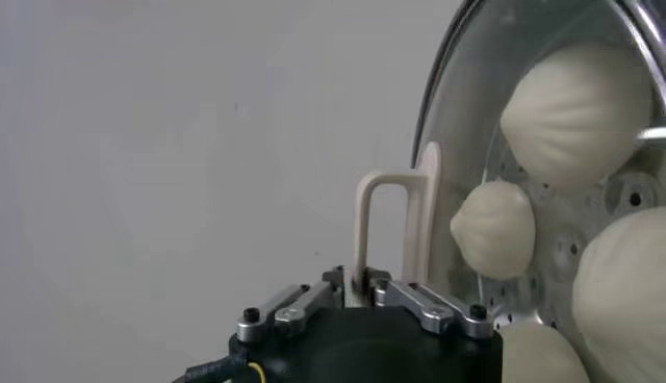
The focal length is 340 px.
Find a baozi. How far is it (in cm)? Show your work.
Location: (493, 229)
Opposite edges: (475, 187), (519, 274)
Size in the image = √((519 - 475)² + (274 - 187)²) = 97 px
Real size ≈ 7.3 cm
Depth = focal length × real size / size in the image = 340 × 7.3 / 97 = 25.6 cm
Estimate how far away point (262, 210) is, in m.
0.546
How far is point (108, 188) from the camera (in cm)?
53.3
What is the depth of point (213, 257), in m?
0.548
